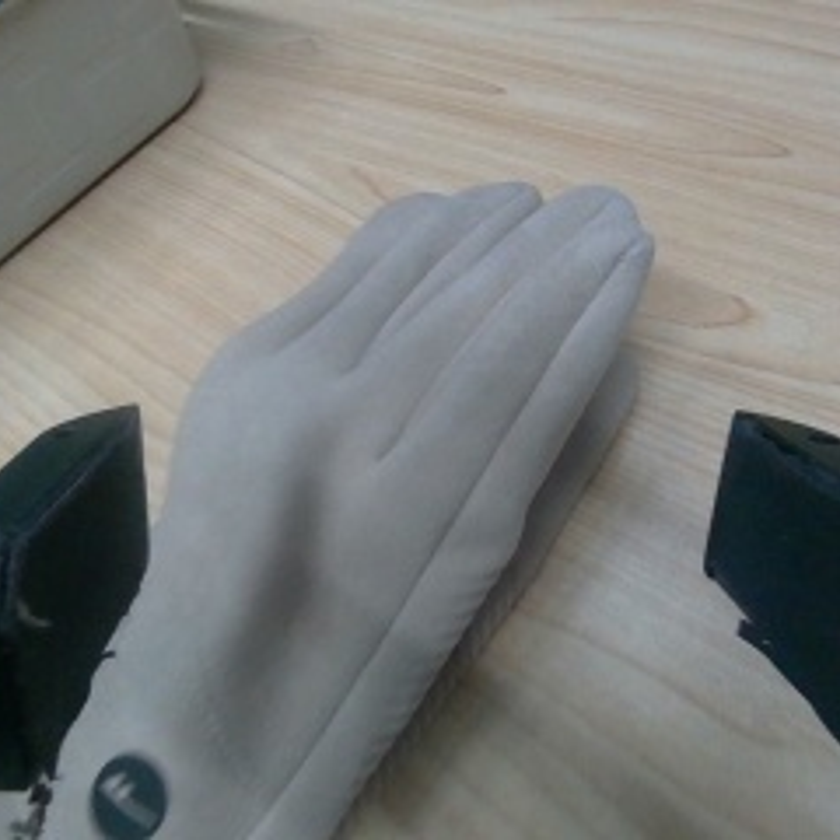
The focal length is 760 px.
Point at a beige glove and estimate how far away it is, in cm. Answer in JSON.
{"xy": [386, 411], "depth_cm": 16.0}
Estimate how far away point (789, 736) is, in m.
0.14
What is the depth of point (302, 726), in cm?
13.5
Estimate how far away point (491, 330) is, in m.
0.16
